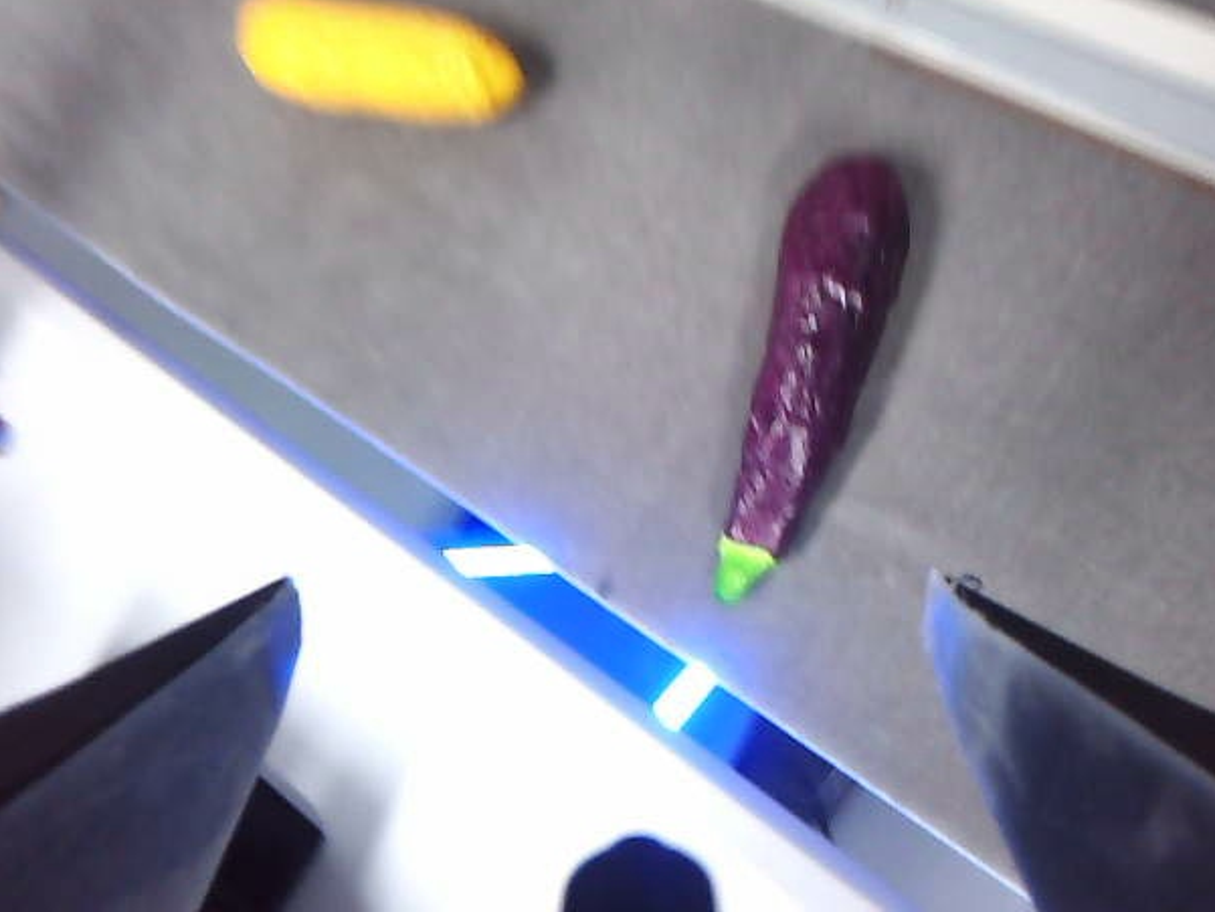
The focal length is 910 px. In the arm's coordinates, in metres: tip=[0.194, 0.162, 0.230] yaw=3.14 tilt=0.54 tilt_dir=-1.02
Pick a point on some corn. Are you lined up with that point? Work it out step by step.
Corn: pixel (381, 59)
Where the gripper would land: (795, 542)
Error right in the image ≈ -0.159 m
Error up in the image ≈ 0.189 m
Image right, in the arm's axes = (cos(yaw), sin(yaw)) = (cos(3.14), sin(3.14)) = (-1.000, 0.002)
Image up, in the arm's axes = (-sin(yaw), cos(yaw)) = (-0.002, -1.000)
Move = error right × image right + error up × image up = -0.159 × (-1.000, 0.002) + 0.189 × (-0.002, -1.000) = (0.159, -0.189) m
Target = tip + move = (0.194, 0.162) + (0.159, -0.189) = (0.353, -0.027) m
Distance to move = √(0.159² + (-0.189)²) = 0.247 m
Lined up (within 0.02 m)? 0.247 ≥ 0.02, so no
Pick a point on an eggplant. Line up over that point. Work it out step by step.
Eggplant: pixel (811, 367)
Where the gripper would land: (795, 542)
Error right in the image ≈ 0.008 m
Error up in the image ≈ 0.061 m
Image right, in the arm's axes = (cos(yaw), sin(yaw)) = (cos(3.14), sin(3.14)) = (-1.000, 0.002)
Image up, in the arm's axes = (-sin(yaw), cos(yaw)) = (-0.002, -1.000)
Move = error right × image right + error up × image up = 0.008 × (-1.000, 0.002) + 0.061 × (-0.002, -1.000) = (-0.008, -0.061) m
Target = tip + move = (0.194, 0.162) + (-0.008, -0.061) = (0.186, 0.101) m
Distance to move = √((-0.008)² + (-0.061)²) = 0.062 m
Already lined up (within 0.02 m)? 0.062 ≥ 0.02, so no
